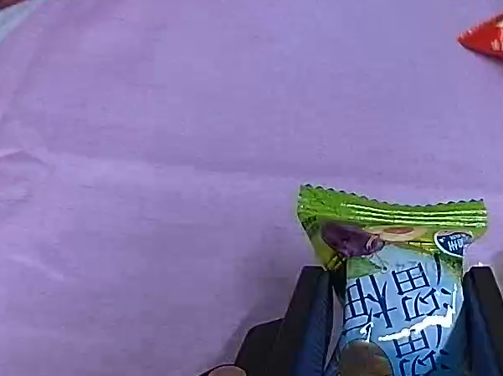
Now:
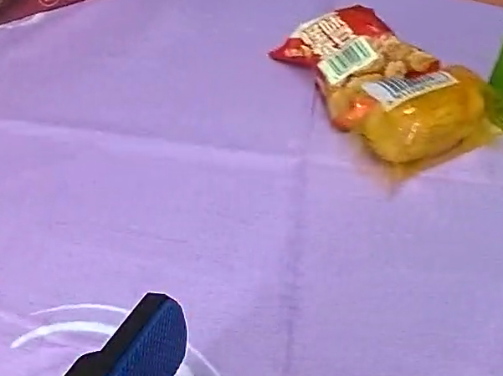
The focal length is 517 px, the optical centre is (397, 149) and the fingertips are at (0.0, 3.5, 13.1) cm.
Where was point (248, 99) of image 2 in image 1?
[460, 110]
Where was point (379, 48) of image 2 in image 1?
out of view
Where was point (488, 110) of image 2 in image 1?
out of view
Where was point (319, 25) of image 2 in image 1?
out of view
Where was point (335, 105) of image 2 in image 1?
out of view
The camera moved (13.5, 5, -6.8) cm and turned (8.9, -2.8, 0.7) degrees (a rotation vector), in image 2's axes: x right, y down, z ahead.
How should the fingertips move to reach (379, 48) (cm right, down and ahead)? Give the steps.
In image 1: out of view, so can't triangulate
Depth ≈ 31.6 cm
Right of the camera = (x - centre x) * depth / focal length = (379 - 397) * 31.6 / 517 = -1.1 cm
Down from the camera = (y - centre y) * depth / focal length = (48 - 149) * 31.6 / 517 = -6.2 cm
Offset = (right, down, depth) - fingertips = (-1.1, -6.2, 31.6) - (0.0, 3.5, 13.1) = (-1.1, -9.7, 18.5) cm
Is that point where the fingertips would close? no
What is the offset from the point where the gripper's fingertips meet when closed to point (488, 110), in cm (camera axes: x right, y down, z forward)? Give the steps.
In image 1: out of view, so can't triangulate
Depth ≈ 31.2 cm
Right of the camera = (x - centre x) * depth / focal length = (488 - 397) * 31.2 / 517 = 5.5 cm
Down from the camera = (y - centre y) * depth / focal length = (110 - 149) * 31.2 / 517 = -2.4 cm
Offset = (right, down, depth) - fingertips = (5.5, -2.4, 31.2) - (0.0, 3.5, 13.1) = (5.5, -5.9, 18.1) cm
Is that point where the fingertips would close? no
